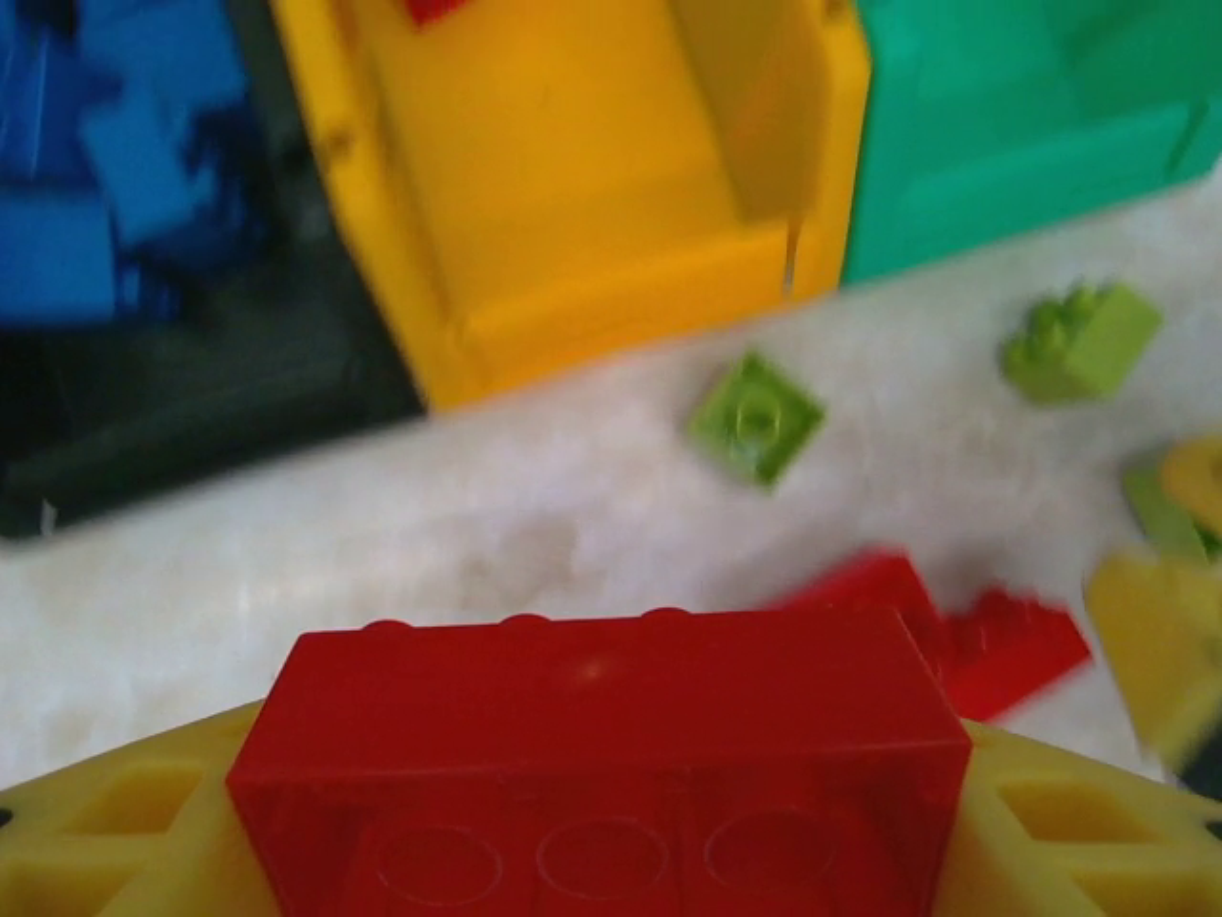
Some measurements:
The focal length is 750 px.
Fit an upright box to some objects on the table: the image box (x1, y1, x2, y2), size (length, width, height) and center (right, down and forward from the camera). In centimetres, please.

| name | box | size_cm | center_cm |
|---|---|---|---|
| green toy brick | [1002, 285, 1163, 405] | [3.5, 2.7, 3.2] | [14.3, -3.5, 23.8] |

